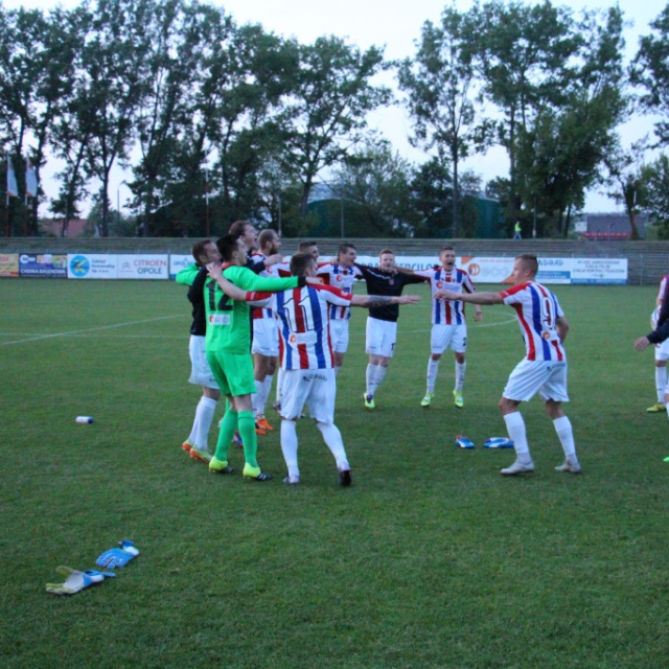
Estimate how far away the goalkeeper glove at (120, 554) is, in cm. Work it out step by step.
Opposite edges: (97, 565), (133, 542)
True size ≈ 27.6 cm
Size in the image = √((133 − 97)² + (565 − 542)²) = 43 px
Focal length ≈ 760 px
Depth = focal length × true size / size in the image = 760 × 27.6 / 43 = 487.8 cm
